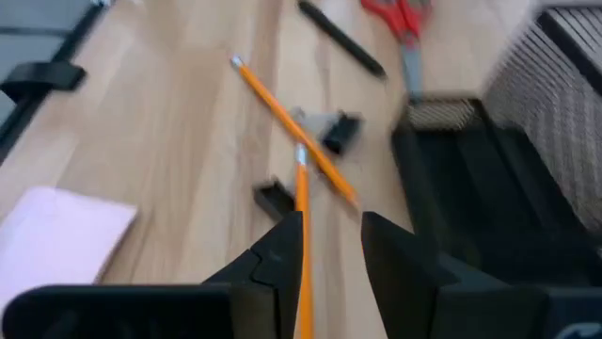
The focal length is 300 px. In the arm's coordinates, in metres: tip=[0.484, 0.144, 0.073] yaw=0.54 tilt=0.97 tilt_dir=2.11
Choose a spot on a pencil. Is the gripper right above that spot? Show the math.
Pencil: pixel (324, 164)
Spot straight below the gripper: (323, 279)
Gap right in the picture ≈ 0.003 m
Gap up in the picture ≈ 0.073 m
Picture right, in the arm's axes = (cos(yaw), sin(yaw)) = (cos(0.54), sin(0.54)) = (0.858, 0.514)
Picture up, in the arm's axes = (-sin(yaw), cos(yaw)) = (-0.514, 0.858)
Move = gap right × picture right + gap up × picture up = 0.003 × (0.858, 0.514) + 0.073 × (-0.514, 0.858) = (-0.035, 0.064) m
Target = tip + move = (0.484, 0.144) + (-0.035, 0.064) = (0.449, 0.208) m
Distance to move = √((-0.035)² + 0.064²) = 0.073 m
Lined up (within 0.02 m)? 0.073 ≥ 0.02, so no
